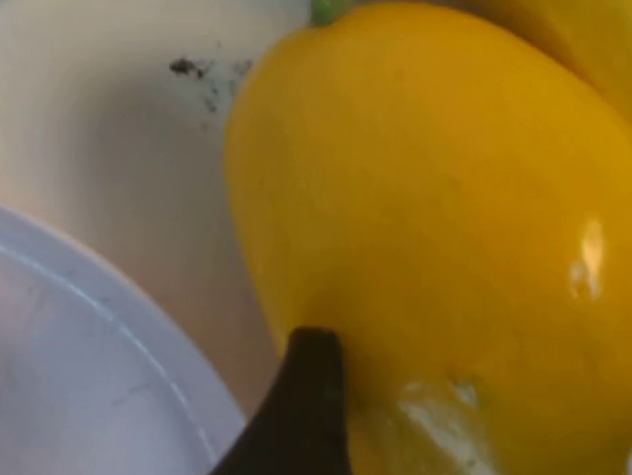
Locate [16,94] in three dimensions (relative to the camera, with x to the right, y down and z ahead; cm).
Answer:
(-5.6, -2.7, 15.1)

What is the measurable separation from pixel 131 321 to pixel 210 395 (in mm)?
21

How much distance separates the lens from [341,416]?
0.086m

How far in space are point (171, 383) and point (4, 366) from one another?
3.2cm

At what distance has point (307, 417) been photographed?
8.5 centimetres

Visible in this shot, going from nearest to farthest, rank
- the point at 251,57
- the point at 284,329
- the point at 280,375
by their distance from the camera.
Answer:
the point at 280,375
the point at 284,329
the point at 251,57

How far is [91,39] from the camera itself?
151mm

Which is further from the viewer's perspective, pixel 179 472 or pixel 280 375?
pixel 179 472

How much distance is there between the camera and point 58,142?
0.154 m

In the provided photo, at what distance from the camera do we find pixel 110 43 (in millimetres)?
151

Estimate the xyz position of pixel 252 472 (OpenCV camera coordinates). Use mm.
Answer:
(-6, 21, 74)

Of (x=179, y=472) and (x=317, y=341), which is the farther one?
(x=179, y=472)

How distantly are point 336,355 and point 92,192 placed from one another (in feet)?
0.242

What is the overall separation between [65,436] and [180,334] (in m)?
0.031

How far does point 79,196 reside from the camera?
0.509 feet

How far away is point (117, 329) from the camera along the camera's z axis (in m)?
0.160

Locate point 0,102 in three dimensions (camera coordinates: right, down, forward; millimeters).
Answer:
(-59, -25, 152)

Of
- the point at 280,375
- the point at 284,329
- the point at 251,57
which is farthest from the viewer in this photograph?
the point at 251,57

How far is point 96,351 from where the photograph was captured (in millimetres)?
160

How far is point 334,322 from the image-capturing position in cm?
11.2

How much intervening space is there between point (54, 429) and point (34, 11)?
0.266 feet
